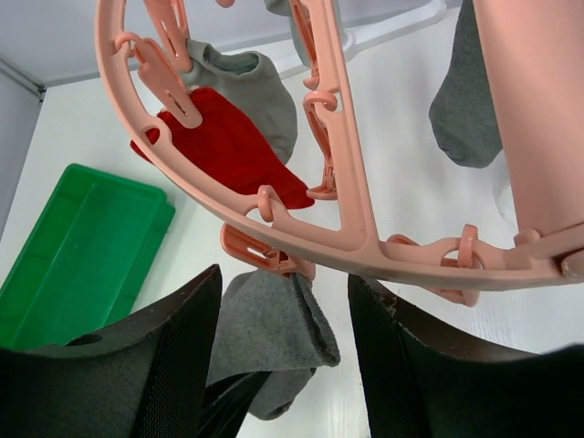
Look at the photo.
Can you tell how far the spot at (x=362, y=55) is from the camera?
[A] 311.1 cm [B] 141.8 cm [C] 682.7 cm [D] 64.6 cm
D
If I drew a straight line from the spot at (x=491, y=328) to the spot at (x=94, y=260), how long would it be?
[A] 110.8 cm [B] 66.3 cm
B
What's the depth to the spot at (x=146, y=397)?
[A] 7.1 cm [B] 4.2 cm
A
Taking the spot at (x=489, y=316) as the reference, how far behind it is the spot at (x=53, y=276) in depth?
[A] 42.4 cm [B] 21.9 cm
B
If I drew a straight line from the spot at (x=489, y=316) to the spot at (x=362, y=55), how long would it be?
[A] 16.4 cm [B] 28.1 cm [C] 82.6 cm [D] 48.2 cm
D
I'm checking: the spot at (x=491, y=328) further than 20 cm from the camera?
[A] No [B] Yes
B
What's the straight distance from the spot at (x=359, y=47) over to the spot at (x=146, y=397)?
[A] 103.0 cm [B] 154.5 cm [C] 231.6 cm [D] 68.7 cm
D
